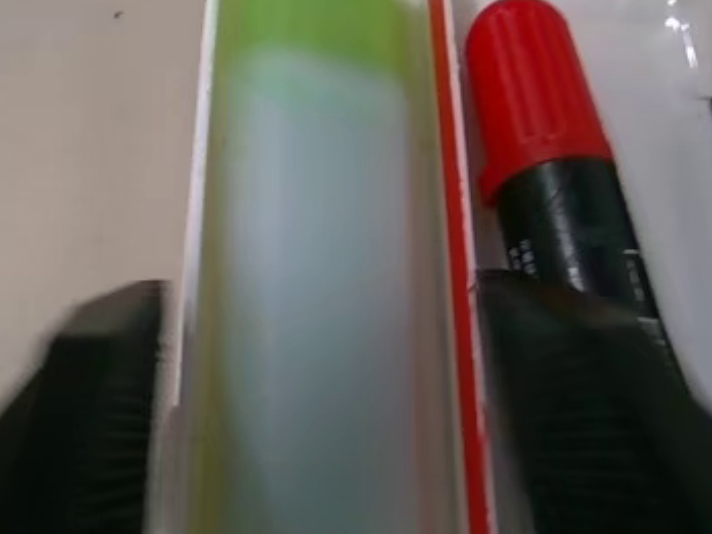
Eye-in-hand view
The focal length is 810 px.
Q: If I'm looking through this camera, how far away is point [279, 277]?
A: Close to 108 millimetres.
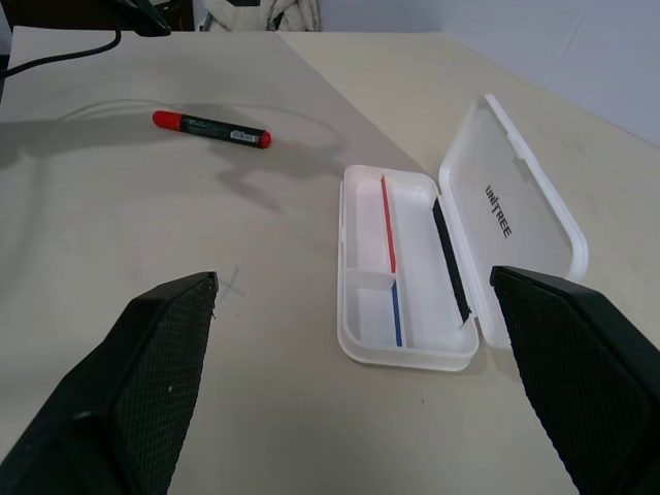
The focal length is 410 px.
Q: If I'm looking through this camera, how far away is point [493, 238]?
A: Close to 279 millimetres.
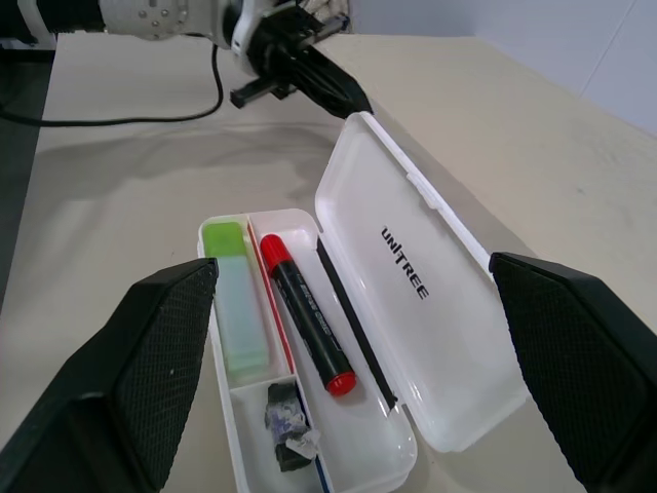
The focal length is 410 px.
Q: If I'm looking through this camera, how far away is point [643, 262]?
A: Close to 355 millimetres.
